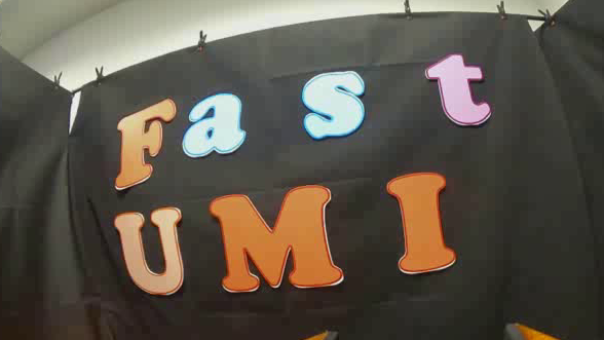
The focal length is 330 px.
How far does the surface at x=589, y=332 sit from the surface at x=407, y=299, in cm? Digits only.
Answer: 65.4
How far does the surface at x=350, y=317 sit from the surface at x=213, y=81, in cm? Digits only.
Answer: 101.2
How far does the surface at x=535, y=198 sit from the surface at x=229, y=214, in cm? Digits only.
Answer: 94.3
